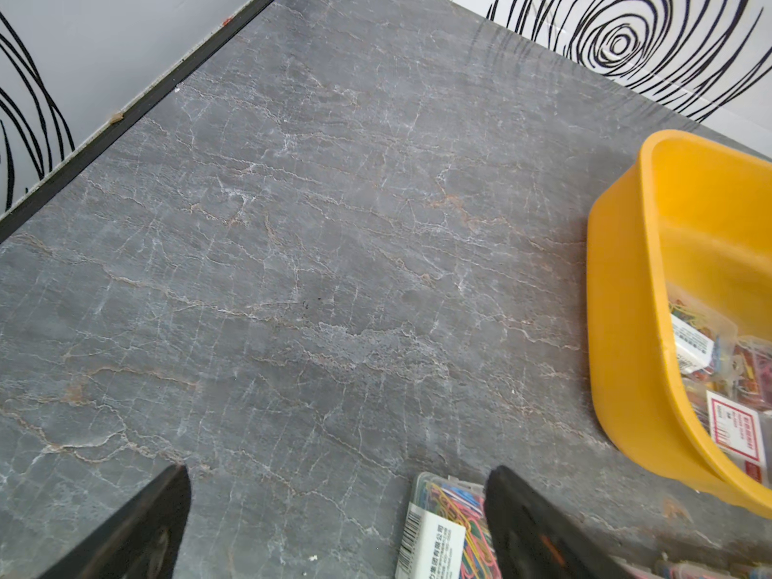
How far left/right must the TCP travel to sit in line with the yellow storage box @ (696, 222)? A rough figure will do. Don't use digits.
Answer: three hundred twenty-one millimetres to the right
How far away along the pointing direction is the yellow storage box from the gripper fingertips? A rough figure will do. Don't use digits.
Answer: two hundred twenty-three millimetres
